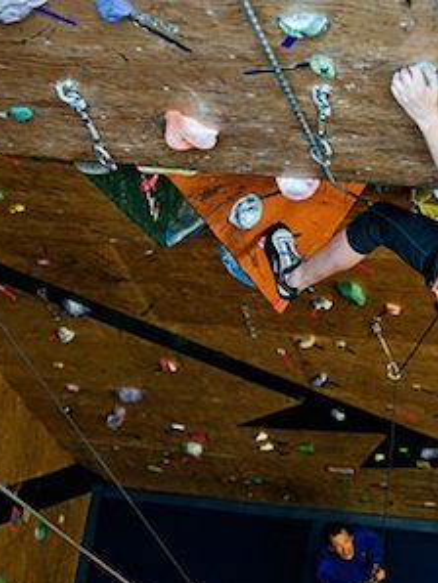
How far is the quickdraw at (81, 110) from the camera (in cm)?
369.9
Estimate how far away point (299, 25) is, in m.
3.19
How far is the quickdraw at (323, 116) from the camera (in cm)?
357.2
